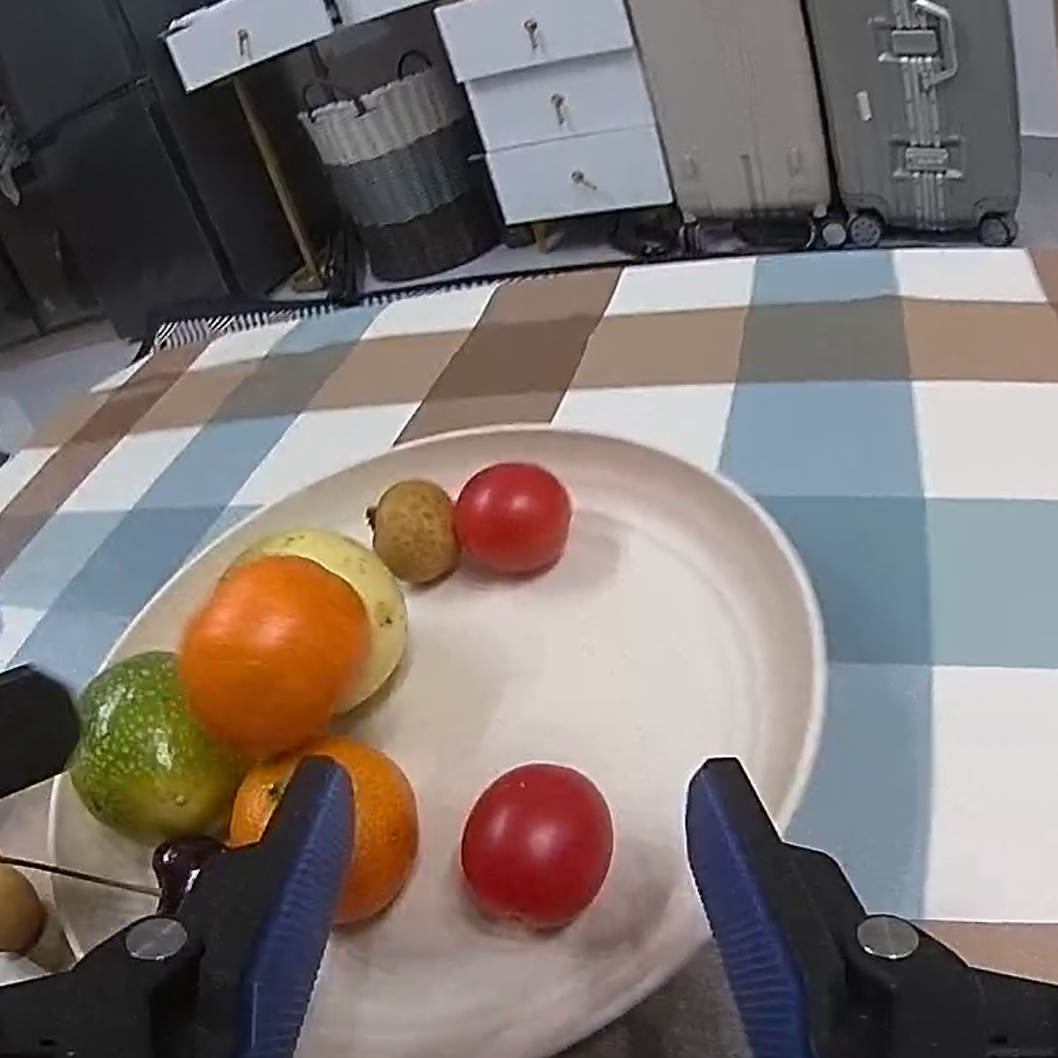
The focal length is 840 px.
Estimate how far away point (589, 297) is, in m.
0.406
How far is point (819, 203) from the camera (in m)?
1.437
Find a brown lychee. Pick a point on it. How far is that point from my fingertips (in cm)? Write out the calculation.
Where the fingertips would meet: pixel (527, 806), depth ≈ 12.9 cm
Brown lychee: pixel (412, 532), depth ≈ 25.2 cm
Ahead = object depth − fingertip depth = 25.2 − 12.9 = 12.3 cm
Right of the fingertips ≈ -3.4 cm
Down from the fingertips ≈ -5.0 cm
Straight-line distance = √(ahead² + right² + down²) = √(12.3² + (-3.4)² + (-5.0)²) = 13.7 cm
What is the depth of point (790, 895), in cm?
8.3
